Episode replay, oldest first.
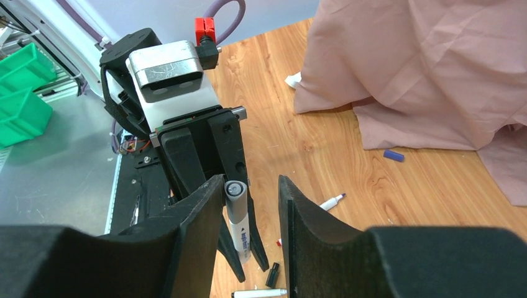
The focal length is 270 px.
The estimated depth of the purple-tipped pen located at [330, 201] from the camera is 0.420m.
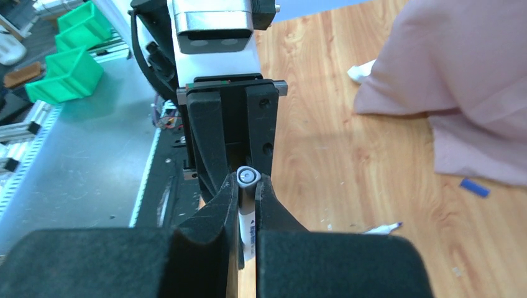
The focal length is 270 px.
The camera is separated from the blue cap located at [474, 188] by 0.346m.
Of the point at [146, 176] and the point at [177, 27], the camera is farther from the point at [146, 176].
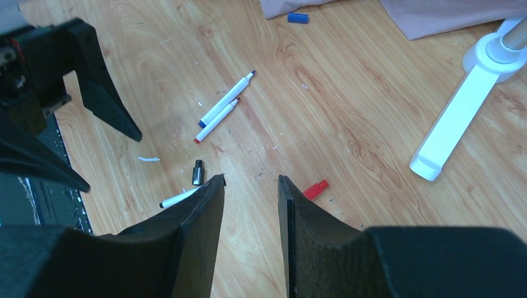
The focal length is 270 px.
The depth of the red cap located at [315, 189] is 0.323m.
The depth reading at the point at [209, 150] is 0.368m.
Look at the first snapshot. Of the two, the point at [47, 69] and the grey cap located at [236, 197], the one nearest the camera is the grey cap located at [236, 197].
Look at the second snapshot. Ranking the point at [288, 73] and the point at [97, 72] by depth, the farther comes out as the point at [97, 72].
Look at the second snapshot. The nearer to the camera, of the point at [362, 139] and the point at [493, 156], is the point at [493, 156].
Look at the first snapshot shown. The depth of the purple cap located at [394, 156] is 0.439m.
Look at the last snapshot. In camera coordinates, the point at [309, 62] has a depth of 0.383m.
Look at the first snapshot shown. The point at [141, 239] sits 0.061m from the camera.
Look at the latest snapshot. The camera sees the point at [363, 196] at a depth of 0.325m.
